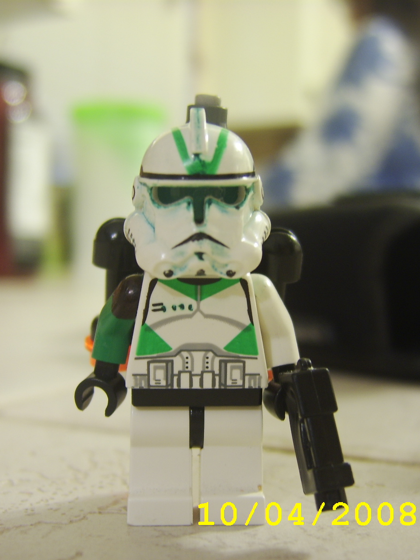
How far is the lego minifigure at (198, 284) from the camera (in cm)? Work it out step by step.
Endpoints: (158, 136), (258, 523)
Actual span ≈ 4.8 cm
Apparent span = √((258 - 158)² + (523 - 136)²) = 400 px
Focal length ≈ 670 px
Depth = focal length · actual span / apparent span = 670 · 4.8 / 400 = 8.0 cm
